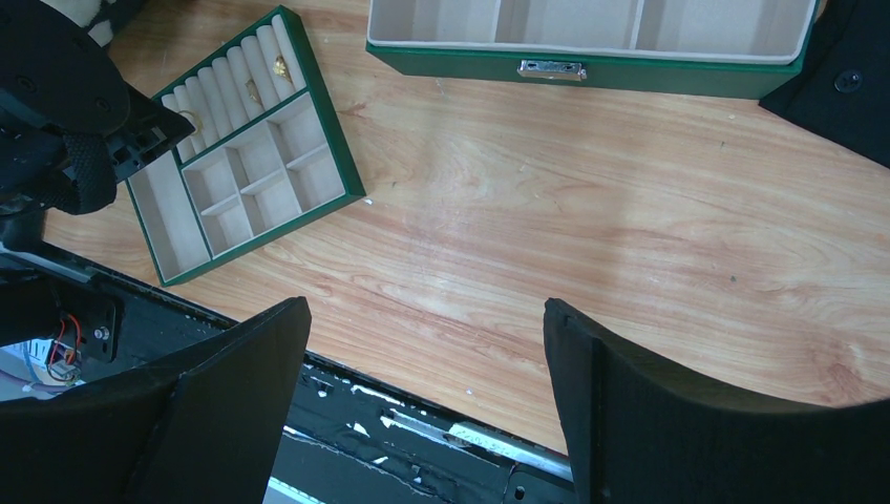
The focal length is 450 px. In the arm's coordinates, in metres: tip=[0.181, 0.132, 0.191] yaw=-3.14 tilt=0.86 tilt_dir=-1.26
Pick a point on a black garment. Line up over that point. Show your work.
Black garment: pixel (832, 100)
Where the gripper would land: (519, 263)
Offset right in the image ≈ 0.172 m
Offset up in the image ≈ 0.096 m
Image right, in the arm's axes = (cos(yaw), sin(yaw)) = (cos(-3.14), sin(-3.14)) = (-1.000, -0.002)
Image up, in the arm's axes = (-sin(yaw), cos(yaw)) = (0.002, -1.000)
Move = offset right × image right + offset up × image up = 0.172 × (-1.000, -0.002) + 0.096 × (0.002, -1.000) = (-0.172, -0.096) m
New position = tip + move = (0.181, 0.132) + (-0.172, -0.096) = (0.009, 0.036) m
Length of the move = √((-0.172)² + (-0.096)²) = 0.197 m
Lined up before the move (within 0.02 m)? 0.197 ≥ 0.02, so no
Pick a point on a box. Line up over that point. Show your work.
Box: pixel (257, 175)
Where the gripper would land: (519, 263)
Offset right in the image ≈ -0.222 m
Offset up in the image ≈ 0.067 m
Image right, in the arm's axes = (cos(yaw), sin(yaw)) = (cos(-3.14), sin(-3.14)) = (-1.000, -0.002)
Image up, in the arm's axes = (-sin(yaw), cos(yaw)) = (0.002, -1.000)
Move = offset right × image right + offset up × image up = -0.222 × (-1.000, -0.002) + 0.067 × (0.002, -1.000) = (0.222, -0.067) m
New position = tip + move = (0.181, 0.132) + (0.222, -0.067) = (0.403, 0.065) m
Length of the move = √(0.222² + (-0.067)²) = 0.232 m
Lined up before the move (within 0.02 m)? 0.232 ≥ 0.02, so no
